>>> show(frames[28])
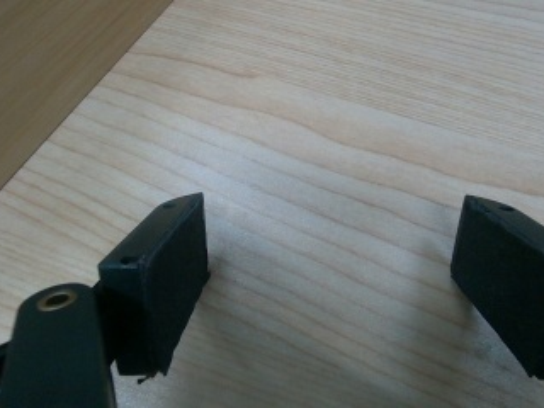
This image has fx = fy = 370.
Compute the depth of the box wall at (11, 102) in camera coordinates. The box wall at (11, 102) sits about 4.6 inches away.
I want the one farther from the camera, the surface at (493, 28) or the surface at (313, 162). My answer is the surface at (493, 28).
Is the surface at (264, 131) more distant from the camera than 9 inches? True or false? False.
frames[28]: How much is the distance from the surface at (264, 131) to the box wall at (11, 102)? They're about 3.1 inches apart.
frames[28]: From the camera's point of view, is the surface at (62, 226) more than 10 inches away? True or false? False.
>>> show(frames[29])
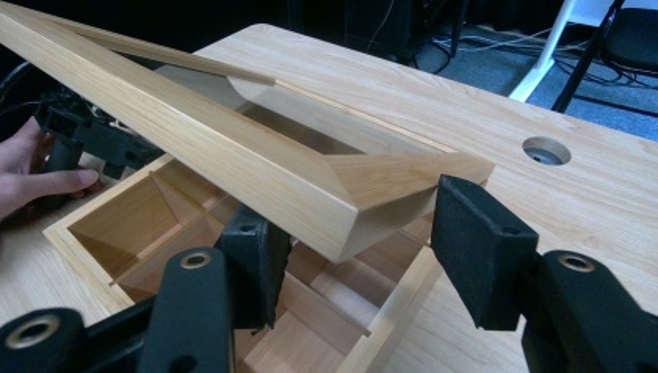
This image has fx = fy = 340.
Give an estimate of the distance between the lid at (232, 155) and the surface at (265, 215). approx 0.7 inches
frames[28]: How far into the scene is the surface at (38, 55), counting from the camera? 4.7 inches, roughly.
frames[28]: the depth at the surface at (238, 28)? Roughly 6.2 inches.
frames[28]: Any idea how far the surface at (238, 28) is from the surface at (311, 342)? About 5.1 inches, straight-line.
